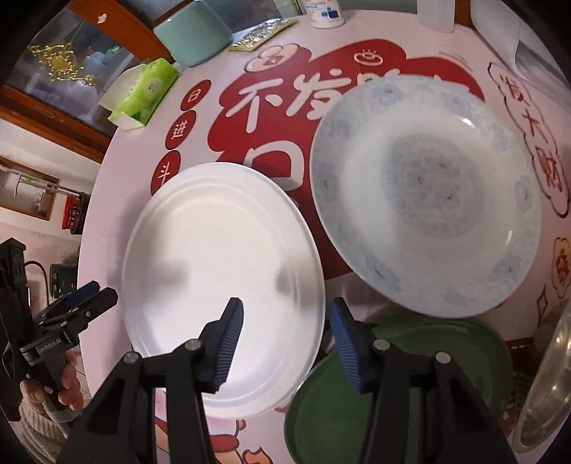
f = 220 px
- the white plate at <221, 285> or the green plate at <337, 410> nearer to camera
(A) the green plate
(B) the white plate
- (A) the green plate
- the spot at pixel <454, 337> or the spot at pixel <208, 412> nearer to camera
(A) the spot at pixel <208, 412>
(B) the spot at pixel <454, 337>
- (B) the spot at pixel <454, 337>
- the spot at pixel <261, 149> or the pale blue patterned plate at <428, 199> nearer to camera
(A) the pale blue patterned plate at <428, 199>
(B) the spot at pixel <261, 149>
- (A) the pale blue patterned plate at <428, 199>
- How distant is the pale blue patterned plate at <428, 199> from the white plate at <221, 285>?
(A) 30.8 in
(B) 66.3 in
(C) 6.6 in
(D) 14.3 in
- (C) 6.6 in
